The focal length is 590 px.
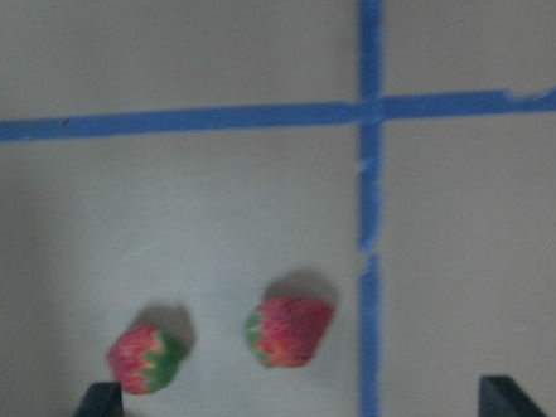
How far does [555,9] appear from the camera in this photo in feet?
0.736

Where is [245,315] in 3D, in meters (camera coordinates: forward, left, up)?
(0.280, 0.016, -0.051)

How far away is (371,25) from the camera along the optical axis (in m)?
0.235

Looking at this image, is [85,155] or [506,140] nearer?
[506,140]

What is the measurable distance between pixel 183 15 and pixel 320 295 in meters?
0.138

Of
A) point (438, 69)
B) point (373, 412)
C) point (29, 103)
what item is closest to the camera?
point (438, 69)

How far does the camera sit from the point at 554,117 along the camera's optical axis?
236 mm

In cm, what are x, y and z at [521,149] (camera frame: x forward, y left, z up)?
(24.1, -9.9, 2.4)

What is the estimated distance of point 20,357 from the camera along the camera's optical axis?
12.00 inches

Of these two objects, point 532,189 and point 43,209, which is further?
point 43,209

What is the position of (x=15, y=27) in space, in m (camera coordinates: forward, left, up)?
(0.254, 0.118, 0.081)

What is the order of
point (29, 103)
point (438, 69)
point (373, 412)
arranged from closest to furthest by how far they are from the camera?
1. point (438, 69)
2. point (29, 103)
3. point (373, 412)

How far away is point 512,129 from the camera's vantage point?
240mm

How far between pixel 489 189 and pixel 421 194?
0.090ft

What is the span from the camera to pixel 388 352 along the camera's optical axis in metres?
0.276

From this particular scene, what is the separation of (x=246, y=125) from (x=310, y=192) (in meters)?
0.041

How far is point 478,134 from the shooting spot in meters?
0.242

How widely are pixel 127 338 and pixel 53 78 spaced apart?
12.4 centimetres

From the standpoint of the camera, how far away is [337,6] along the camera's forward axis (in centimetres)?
23.4

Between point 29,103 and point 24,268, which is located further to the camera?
point 24,268

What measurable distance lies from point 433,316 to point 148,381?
5.16 inches

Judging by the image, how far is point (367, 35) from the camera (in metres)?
0.236

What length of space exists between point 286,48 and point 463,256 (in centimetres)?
11.7
